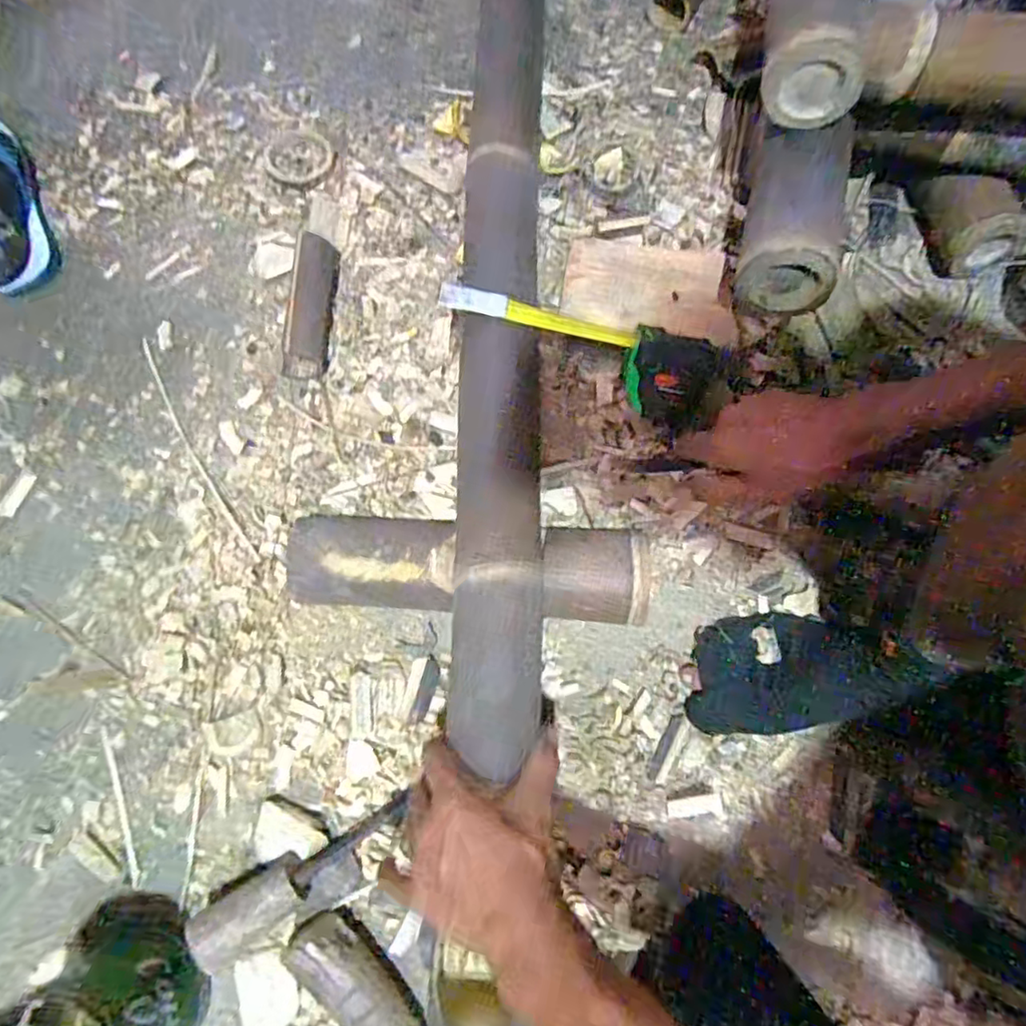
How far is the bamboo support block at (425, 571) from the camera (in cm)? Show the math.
Edge pixels: (285, 554), (648, 580)
Physical span ≈ 31.9 cm
Span in the image = √((648 - 285)² + (580 - 554)²) = 364 px
Focal length ≈ 620 px
Depth = focal length × physical span / span in the image = 620 × 31.9 / 364 = 54.3 cm
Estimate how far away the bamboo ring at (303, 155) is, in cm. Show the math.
Edge pixels: (262, 159), (335, 159)
Physical span ≈ 8.1 cm
Span in the image = 335 - 262 = 73 px
Depth = focal length × physical span / span in the image = 620 × 8.1 / 73 = 68.8 cm
